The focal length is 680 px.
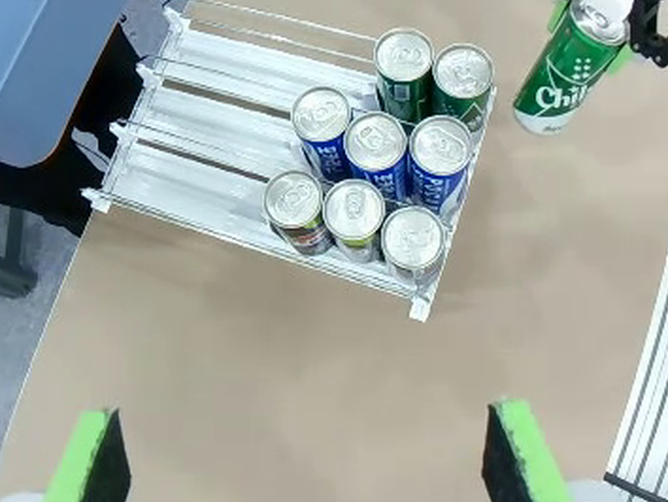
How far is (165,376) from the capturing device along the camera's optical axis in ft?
2.209

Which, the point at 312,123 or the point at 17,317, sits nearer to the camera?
the point at 312,123

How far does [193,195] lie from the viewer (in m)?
0.702

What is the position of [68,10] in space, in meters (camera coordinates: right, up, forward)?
(-0.188, 0.169, 0.435)

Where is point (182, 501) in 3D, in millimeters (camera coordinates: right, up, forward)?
(-151, -254, 645)

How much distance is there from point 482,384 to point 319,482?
7.18 inches

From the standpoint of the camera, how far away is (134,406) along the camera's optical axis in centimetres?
67.0

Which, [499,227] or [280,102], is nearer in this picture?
[499,227]

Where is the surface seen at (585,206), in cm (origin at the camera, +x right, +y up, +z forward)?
(25.6, 4.2, 65.7)

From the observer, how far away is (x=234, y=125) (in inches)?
28.07

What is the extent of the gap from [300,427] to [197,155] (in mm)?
303

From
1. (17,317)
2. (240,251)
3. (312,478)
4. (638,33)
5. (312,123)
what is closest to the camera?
(638,33)

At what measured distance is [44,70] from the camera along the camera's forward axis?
1.425 feet

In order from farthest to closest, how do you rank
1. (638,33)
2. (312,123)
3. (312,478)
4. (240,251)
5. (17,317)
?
(17,317)
(240,251)
(312,478)
(312,123)
(638,33)

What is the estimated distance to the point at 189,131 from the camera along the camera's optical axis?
0.718 m

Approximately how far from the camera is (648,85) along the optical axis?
673mm

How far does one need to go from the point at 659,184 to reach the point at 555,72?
0.236m

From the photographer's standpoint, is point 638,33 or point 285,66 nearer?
point 638,33

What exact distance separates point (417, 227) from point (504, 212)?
160 millimetres

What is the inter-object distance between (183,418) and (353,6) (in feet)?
1.578

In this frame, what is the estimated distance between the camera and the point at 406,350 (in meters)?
0.652

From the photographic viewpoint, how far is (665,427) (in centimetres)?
72.9

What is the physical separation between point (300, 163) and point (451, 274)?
19.1cm
